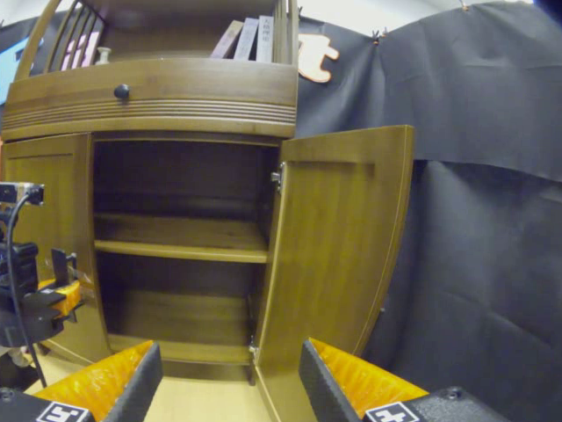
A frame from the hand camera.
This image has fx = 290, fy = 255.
Compute the depth of the spot at pixel x=101, y=87 in camera coordinates. Reply in plain English. The camera depth at the spot at pixel x=101, y=87 is 36.2 cm.
Compute the depth of the spot at pixel x=451, y=177 in camera coordinates. Reply in plain English. The camera depth at the spot at pixel x=451, y=177 is 79.1 cm.
Compute the depth of the spot at pixel x=328, y=293 in camera coordinates. Reply in plain English. The camera depth at the spot at pixel x=328, y=293 is 27.6 cm.
Compute the depth of the spot at pixel x=219, y=381 in camera coordinates. Reply in plain English. The camera depth at the spot at pixel x=219, y=381 is 55.4 cm.
Compute the depth of the spot at pixel x=354, y=201 in camera coordinates. Reply in plain English. The camera depth at the spot at pixel x=354, y=201 is 24.7 cm.
Compute the depth of the spot at pixel x=58, y=128 in camera coordinates. Reply in plain English. The camera depth at the spot at pixel x=58, y=128 is 35.2 cm.
What distance is the spot at pixel x=280, y=54 from the camera at? Reply in plain English. Seen from the camera, the spot at pixel x=280, y=54 lies at a depth of 54.5 cm.
Compute the norm of the vector from the spot at pixel x=101, y=87 to the spot at pixel x=328, y=293. Reply in plain English. The spot at pixel x=101, y=87 and the spot at pixel x=328, y=293 sit about 49.2 cm from each other.
